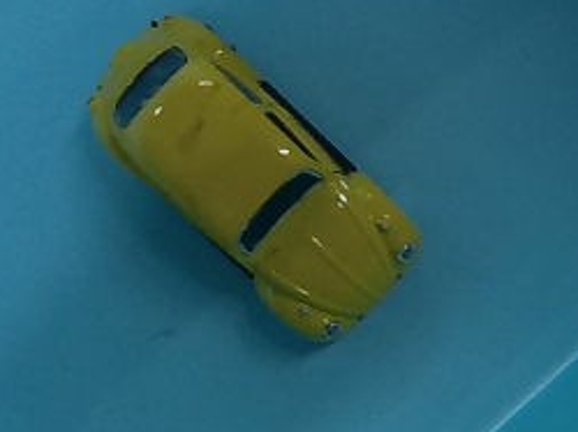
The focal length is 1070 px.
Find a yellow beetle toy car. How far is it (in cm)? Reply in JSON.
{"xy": [183, 112], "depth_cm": 29.4}
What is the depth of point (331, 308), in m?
0.317
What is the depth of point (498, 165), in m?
0.332
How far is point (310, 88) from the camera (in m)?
0.332
